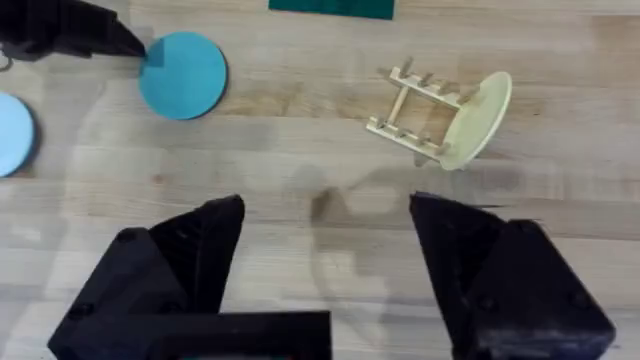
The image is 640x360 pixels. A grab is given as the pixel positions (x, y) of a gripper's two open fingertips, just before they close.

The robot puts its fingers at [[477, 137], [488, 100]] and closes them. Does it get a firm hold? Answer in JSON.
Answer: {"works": false, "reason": "too_narrow"}

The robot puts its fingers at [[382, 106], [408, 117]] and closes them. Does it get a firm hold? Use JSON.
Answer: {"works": true}

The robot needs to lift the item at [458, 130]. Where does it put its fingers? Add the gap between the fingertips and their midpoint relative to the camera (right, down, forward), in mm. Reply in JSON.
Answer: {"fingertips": [[396, 149], [410, 124]], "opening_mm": 36, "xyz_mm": [97, -46, 449]}

